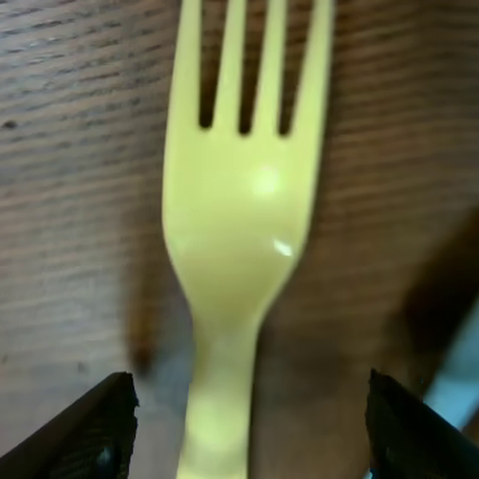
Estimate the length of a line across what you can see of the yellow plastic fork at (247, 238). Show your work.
True span ≈ 2.4 cm
Opposite edges: (163, 230), (304, 244)
Span in the image = sqrt((304 - 163)^2 + (244 - 230)^2) = 142 px
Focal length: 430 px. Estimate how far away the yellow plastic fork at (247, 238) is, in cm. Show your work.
Depth = focal length * true span / span in the image = 430 * 2.4 / 142 = 7.3 cm
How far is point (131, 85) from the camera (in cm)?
6.9
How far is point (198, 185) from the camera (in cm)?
6.9
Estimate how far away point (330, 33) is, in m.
0.06
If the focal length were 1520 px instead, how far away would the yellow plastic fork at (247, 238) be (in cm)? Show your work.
Depth = focal length * true span / span in the image = 1520 * 2.4 / 142 = 25.7 cm
